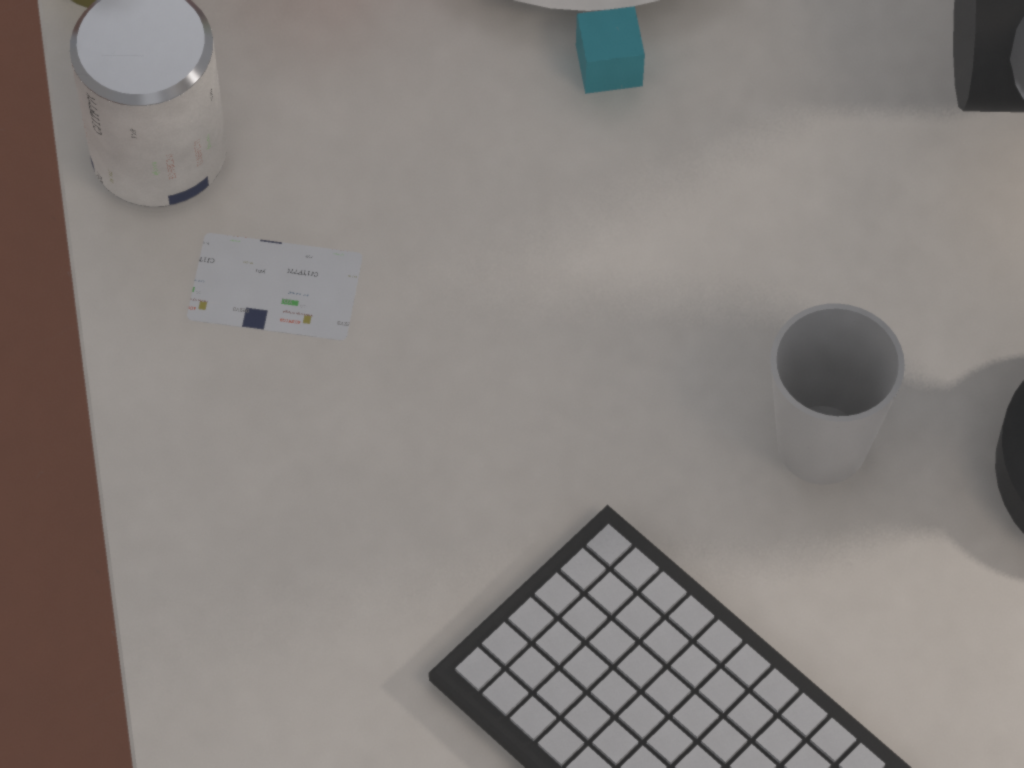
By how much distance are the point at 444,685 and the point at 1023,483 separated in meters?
0.31

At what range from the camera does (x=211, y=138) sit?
1.82 m

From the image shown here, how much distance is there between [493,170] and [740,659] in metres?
0.32

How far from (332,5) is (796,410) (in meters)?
0.39

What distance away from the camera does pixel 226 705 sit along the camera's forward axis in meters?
1.72

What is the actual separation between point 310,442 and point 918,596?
0.32 m

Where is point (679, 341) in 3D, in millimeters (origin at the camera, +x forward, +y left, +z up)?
(1816, -89, 22)

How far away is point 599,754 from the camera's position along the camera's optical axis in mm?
1692

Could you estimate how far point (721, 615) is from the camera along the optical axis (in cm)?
172.7

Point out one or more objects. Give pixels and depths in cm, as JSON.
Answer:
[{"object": "can", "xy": [149, 98], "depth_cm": 175.8}]

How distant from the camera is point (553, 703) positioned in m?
1.70

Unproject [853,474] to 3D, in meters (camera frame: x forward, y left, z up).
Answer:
(1.780, -0.177, -0.047)

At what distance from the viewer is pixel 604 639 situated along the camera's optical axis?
1.72 metres

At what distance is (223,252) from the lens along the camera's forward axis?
183.9 cm

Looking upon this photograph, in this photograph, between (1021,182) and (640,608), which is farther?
(1021,182)

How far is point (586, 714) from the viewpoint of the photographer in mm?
1699

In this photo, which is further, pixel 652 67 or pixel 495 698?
pixel 652 67
